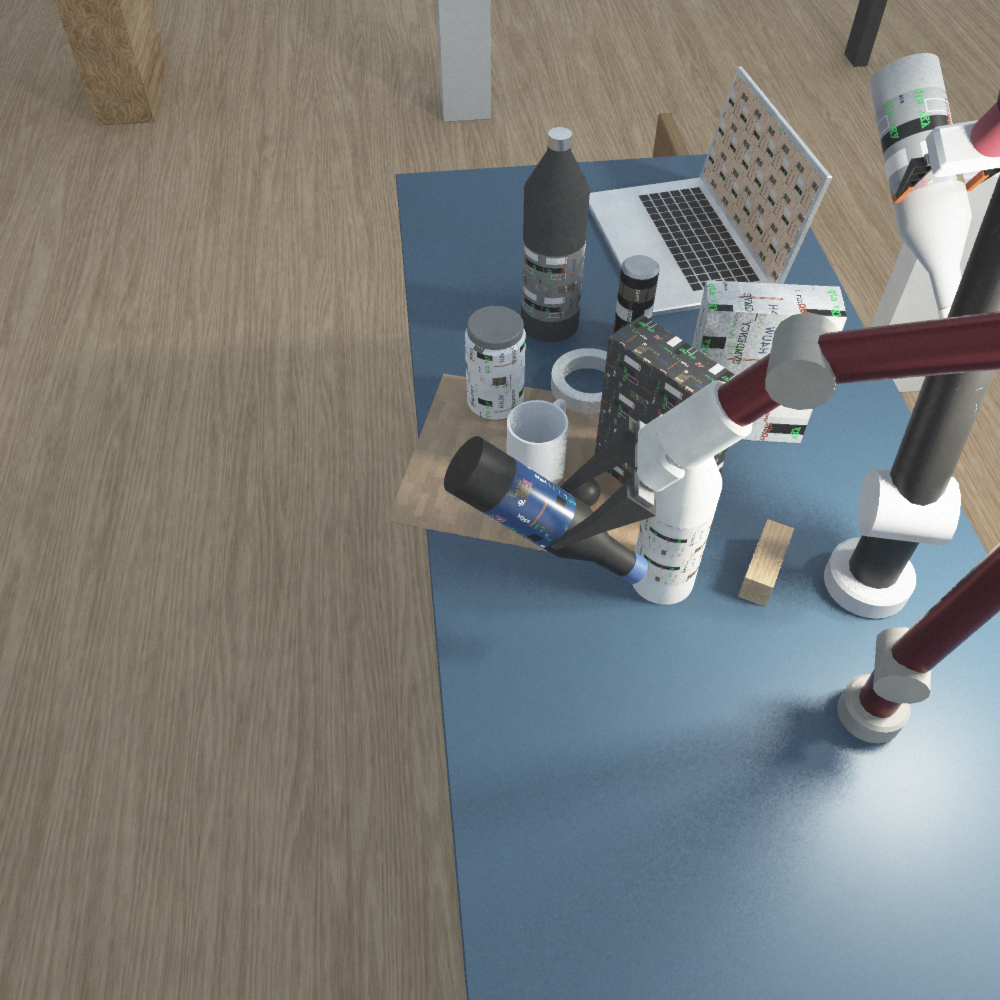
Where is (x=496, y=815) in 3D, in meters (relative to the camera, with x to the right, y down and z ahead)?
(-0.004, 0.322, 0.964)

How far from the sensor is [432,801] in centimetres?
182.7

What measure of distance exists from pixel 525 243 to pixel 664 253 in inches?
12.71

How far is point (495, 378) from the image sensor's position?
1242mm

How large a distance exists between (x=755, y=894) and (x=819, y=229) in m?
2.528

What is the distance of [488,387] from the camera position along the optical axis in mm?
1256

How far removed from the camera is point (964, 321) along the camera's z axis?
663mm

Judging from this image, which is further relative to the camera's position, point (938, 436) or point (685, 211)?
point (685, 211)

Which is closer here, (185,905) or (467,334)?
(467,334)

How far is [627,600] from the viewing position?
1127 millimetres

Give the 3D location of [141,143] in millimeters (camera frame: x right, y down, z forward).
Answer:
(-1248, -1241, 3290)

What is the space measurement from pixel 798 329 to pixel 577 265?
0.629 metres

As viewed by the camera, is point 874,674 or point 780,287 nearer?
point 874,674

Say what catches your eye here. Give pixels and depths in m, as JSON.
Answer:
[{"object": "block", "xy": [766, 563], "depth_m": 1.110}]

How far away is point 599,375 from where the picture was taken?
136.8 centimetres

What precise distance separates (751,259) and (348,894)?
4.304ft

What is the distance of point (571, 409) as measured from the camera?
4.335 feet

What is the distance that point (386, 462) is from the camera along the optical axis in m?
2.371
